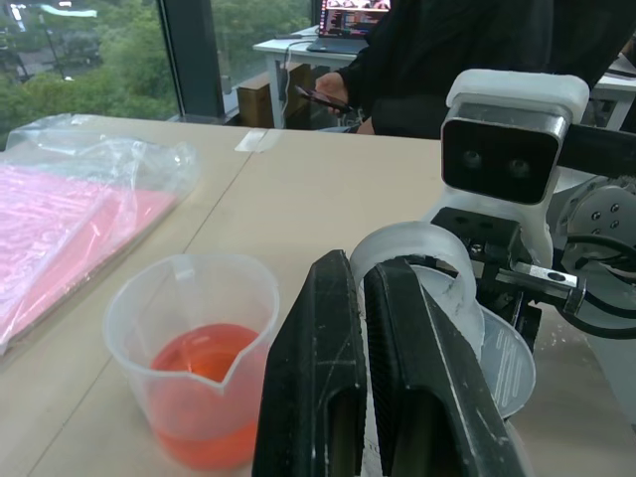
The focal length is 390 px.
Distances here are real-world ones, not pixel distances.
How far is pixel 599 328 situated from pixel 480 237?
135mm

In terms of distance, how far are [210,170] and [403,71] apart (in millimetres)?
565

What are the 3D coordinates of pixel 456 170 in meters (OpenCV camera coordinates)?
(0.055, -0.028, 0.156)

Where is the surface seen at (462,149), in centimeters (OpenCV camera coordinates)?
(5.5, -3.5, 15.0)

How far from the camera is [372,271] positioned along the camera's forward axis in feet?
0.28

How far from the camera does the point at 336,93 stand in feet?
3.35

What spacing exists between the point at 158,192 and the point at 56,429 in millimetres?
274

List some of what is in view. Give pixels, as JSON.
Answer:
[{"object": "round ring", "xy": [417, 256]}, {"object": "taller beaker", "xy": [194, 348]}]

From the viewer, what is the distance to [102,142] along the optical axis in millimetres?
491

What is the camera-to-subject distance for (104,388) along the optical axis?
0.899ft

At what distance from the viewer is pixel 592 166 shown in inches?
5.47

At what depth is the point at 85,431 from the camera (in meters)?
0.25

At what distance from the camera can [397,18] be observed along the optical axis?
905mm

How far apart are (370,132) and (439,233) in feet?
2.55

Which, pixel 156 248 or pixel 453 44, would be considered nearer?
pixel 156 248

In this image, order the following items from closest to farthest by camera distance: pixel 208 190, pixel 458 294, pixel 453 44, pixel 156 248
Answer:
pixel 458 294 < pixel 156 248 < pixel 208 190 < pixel 453 44

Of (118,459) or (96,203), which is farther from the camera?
(96,203)

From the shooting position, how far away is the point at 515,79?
14.2 cm
